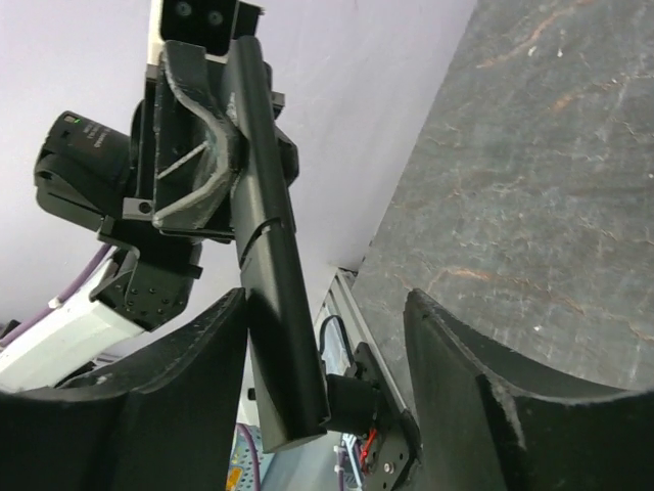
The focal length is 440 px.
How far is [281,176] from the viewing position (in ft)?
0.50

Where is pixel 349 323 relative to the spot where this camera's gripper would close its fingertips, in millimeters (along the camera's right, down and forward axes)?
(35, 102, 526)

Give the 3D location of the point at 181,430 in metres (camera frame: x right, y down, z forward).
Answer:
(-0.026, 0.034, 0.080)

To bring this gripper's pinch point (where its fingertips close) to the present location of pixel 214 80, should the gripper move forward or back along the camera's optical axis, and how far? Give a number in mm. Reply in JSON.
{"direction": "forward", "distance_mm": 78}

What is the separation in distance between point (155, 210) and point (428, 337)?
0.15 metres

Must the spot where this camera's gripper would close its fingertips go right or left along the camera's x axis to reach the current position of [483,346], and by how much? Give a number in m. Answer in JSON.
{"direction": "right", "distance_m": 0.033}

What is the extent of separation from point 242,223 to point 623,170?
28.4cm

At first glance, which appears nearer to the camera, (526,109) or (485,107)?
(526,109)

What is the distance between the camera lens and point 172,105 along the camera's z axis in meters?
0.23

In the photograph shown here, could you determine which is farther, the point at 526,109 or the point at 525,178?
the point at 526,109

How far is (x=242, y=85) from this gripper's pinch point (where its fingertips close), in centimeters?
8.7

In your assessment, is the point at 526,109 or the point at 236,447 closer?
the point at 526,109

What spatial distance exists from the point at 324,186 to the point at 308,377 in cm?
61.6

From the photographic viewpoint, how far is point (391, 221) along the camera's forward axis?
0.64 meters

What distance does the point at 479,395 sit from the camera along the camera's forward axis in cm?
7.4

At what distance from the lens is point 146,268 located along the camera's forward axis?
327mm

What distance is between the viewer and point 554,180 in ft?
1.20

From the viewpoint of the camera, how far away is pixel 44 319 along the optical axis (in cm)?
38.5

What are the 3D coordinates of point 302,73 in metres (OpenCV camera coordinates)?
(-0.035, -0.254, 0.653)

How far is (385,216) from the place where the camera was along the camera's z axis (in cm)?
66.9

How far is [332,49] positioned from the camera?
648 millimetres

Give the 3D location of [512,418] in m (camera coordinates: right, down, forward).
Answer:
(0.026, 0.024, 0.061)

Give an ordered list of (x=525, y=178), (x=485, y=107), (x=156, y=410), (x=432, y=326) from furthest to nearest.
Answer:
(x=485, y=107) → (x=525, y=178) → (x=432, y=326) → (x=156, y=410)

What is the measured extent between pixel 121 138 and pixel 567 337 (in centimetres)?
33.5

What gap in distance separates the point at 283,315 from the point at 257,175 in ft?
0.17

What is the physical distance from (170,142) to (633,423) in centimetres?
22.1

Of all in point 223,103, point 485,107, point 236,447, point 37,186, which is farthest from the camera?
point 236,447
